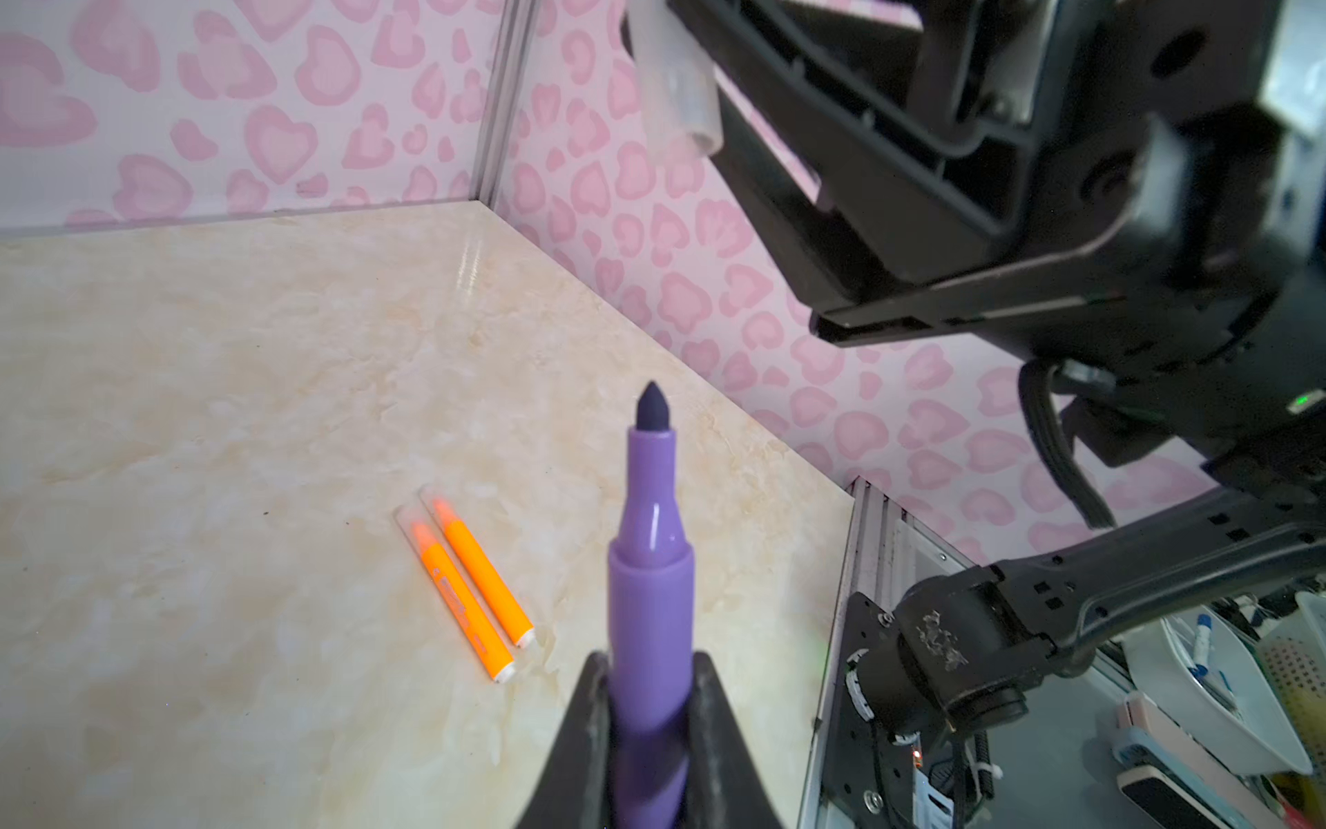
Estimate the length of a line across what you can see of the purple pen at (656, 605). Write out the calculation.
True size: about 1.3 cm
Edge pixels: (608, 605), (693, 605)
Size in the image = 693 - 608 = 85 px
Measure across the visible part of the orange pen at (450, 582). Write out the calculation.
True size: about 13.9 cm
Edge pixels: (404, 505), (508, 678)
Size in the image = sqrt((508 - 404)^2 + (678 - 505)^2) = 202 px
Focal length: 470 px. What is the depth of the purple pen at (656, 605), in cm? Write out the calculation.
Depth = focal length * true size / size in the image = 470 * 1.3 / 85 = 7.2 cm
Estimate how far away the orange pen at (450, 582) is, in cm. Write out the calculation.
Depth = focal length * true size / size in the image = 470 * 13.9 / 202 = 32.3 cm
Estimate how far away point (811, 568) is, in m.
0.50
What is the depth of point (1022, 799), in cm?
40.8
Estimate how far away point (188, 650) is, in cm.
24.5
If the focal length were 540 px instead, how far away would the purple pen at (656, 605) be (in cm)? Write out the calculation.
Depth = focal length * true size / size in the image = 540 * 1.3 / 85 = 8.3 cm
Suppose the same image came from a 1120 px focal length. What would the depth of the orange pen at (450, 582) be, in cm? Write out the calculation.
Depth = focal length * true size / size in the image = 1120 * 13.9 / 202 = 77.1 cm
